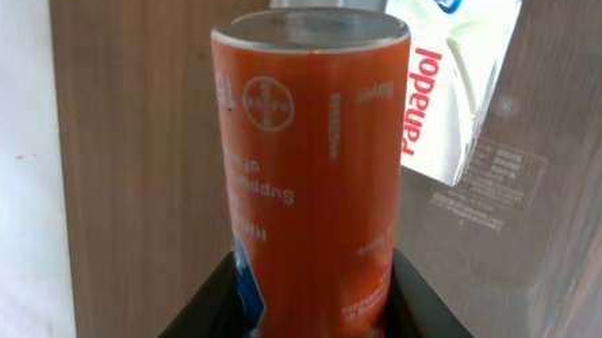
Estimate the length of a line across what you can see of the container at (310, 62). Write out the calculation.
True size ≈ 2.7 cm
Edges: (227, 183), (397, 183)
Size in the image = 397 - 227 = 170 px
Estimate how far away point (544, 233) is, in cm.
20.3
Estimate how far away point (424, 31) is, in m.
0.18
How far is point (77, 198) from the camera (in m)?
0.40
